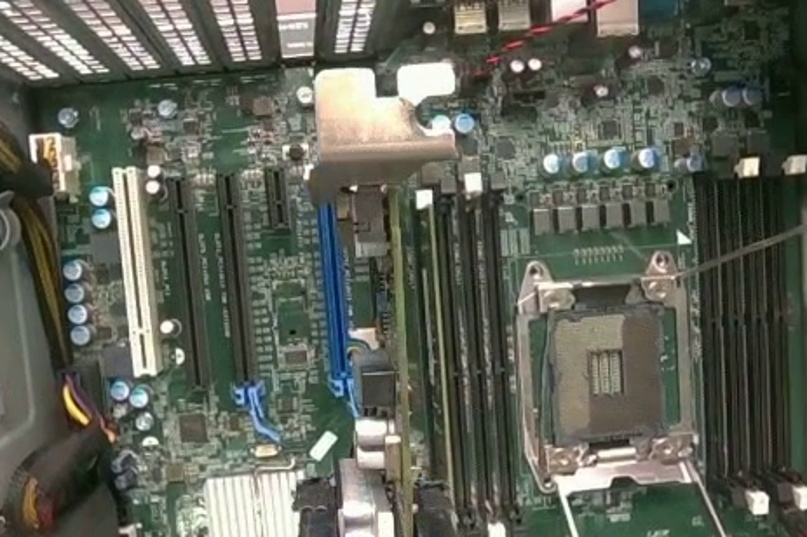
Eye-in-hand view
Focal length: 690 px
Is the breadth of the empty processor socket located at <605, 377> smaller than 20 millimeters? no
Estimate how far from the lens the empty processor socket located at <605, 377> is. 30.1 centimeters
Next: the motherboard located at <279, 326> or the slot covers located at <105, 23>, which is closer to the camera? the slot covers
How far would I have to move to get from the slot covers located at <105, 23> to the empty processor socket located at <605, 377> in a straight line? 24.3 centimeters
